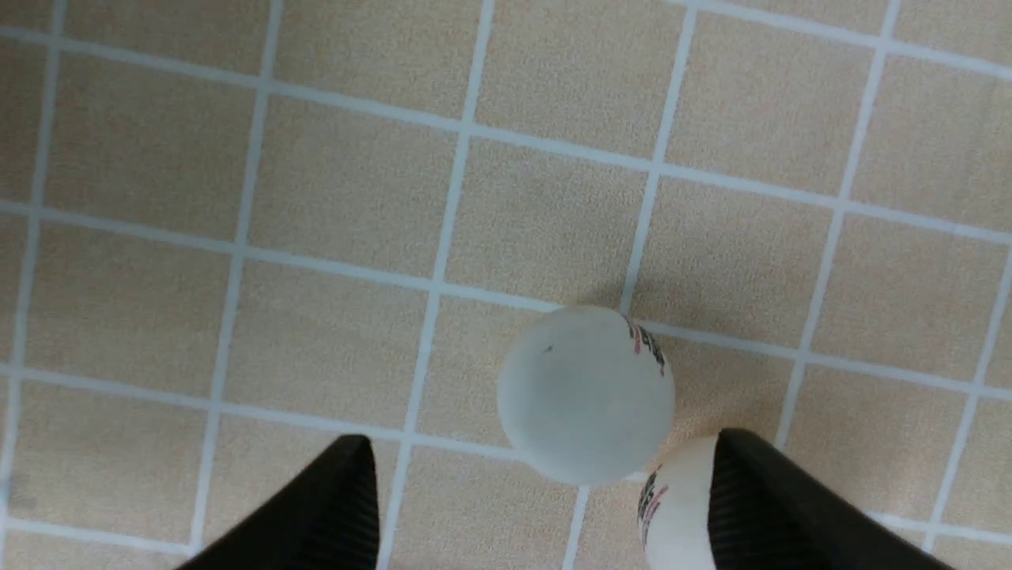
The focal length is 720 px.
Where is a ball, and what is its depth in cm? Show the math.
Pixel: (585, 389)
Endpoints: (586, 305), (586, 484)
Span in the image = 484 − 305 = 179 px
True span ≈ 3.8 cm
Distance = focal length × true span / span in the image = 720 × 3.8 / 179 = 15.3 cm
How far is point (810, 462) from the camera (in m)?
0.189
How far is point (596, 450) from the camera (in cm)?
14.8
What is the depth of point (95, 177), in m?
0.168
